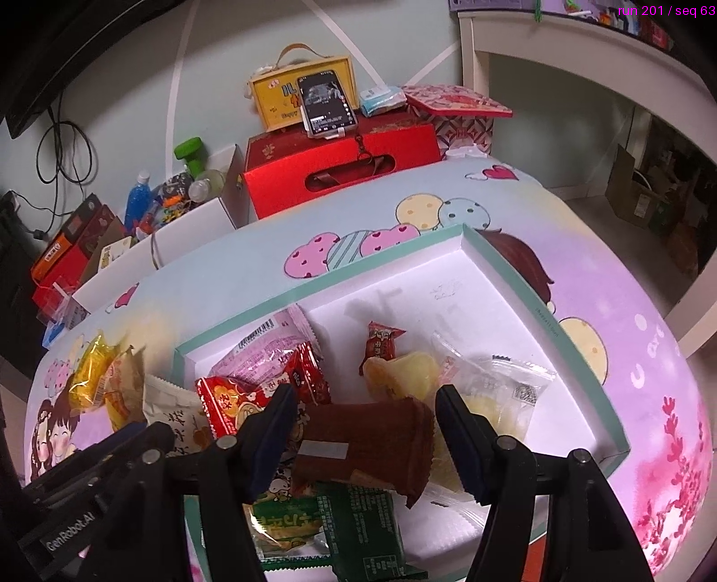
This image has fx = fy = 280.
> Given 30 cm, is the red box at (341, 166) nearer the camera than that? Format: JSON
{"estimate": false}
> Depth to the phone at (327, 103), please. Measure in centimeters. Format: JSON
{"estimate_cm": 36.0}
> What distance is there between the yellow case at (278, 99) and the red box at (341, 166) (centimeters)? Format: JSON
{"estimate_cm": 22.8}
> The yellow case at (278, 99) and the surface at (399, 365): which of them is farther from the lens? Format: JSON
{"estimate": "yellow case at (278, 99)"}
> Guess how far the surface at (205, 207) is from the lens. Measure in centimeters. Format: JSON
{"estimate_cm": 33.9}
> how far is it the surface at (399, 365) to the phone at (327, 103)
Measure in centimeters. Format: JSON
{"estimate_cm": 44.3}
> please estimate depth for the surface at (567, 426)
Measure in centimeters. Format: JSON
{"estimate_cm": 14.1}
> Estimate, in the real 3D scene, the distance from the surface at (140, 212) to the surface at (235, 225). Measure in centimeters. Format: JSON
{"estimate_cm": 36.8}
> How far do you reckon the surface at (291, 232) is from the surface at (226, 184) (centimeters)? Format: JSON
{"estimate_cm": 19.2}
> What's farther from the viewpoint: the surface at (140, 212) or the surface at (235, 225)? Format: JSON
{"estimate": "surface at (140, 212)"}
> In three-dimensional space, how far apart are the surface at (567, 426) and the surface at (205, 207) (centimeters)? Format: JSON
{"estimate_cm": 48.8}
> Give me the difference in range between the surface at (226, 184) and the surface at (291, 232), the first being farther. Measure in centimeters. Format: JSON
{"estimate_cm": 6.2}
